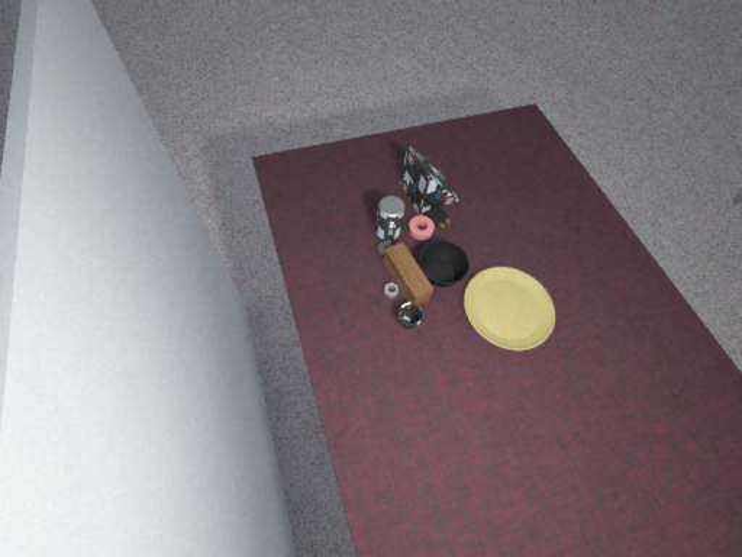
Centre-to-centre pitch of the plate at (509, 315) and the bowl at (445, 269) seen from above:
0.19 m
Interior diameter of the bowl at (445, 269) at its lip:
0.12 m
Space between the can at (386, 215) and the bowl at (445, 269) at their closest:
0.08 m
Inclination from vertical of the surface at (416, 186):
1 degree
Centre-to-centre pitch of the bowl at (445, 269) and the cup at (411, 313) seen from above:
0.16 m
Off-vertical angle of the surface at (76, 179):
0 degrees
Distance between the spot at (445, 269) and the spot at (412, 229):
0.14 m
